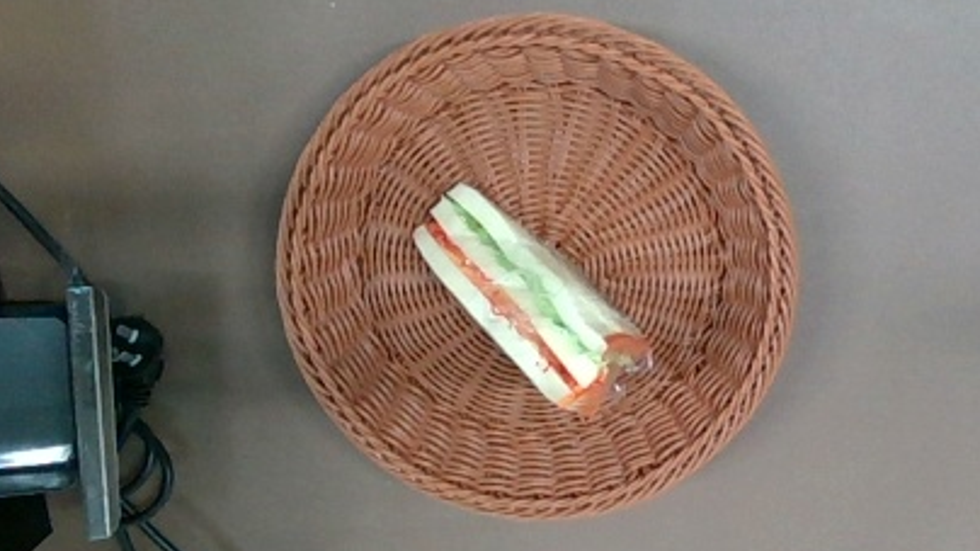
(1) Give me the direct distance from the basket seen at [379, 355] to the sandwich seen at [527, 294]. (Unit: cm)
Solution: 13.6cm
